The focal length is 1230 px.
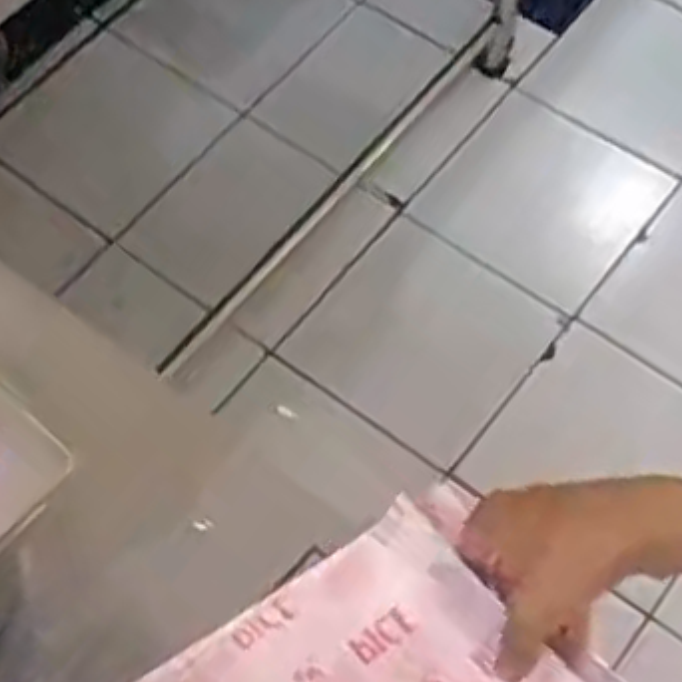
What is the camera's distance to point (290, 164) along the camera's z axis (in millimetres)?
1897

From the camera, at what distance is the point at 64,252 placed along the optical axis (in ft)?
6.117

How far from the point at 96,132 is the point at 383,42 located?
0.471 meters

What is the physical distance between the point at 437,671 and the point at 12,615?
0.229 meters

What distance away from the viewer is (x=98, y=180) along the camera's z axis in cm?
187.6

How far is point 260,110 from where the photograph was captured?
187.3 cm

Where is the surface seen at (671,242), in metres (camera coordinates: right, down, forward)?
(0.479, -0.144, 1.804)

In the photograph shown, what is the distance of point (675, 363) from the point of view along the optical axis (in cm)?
181.1

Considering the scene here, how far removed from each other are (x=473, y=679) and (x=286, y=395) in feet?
3.553

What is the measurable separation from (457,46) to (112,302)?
67.2 cm

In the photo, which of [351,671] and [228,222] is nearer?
[351,671]

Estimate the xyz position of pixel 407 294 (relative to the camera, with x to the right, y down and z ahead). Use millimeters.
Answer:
(95, -67, 1748)

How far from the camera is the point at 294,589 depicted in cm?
65.1

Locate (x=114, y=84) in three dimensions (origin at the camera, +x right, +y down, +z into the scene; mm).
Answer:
(-351, -398, 1881)

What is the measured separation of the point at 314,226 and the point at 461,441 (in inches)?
15.22

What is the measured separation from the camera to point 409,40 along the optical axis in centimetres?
192.6

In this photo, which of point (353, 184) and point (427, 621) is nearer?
point (427, 621)

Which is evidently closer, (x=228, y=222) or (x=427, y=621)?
(x=427, y=621)

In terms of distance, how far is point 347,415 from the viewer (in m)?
1.692

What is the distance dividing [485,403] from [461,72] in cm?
55.1

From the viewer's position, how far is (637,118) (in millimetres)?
2154
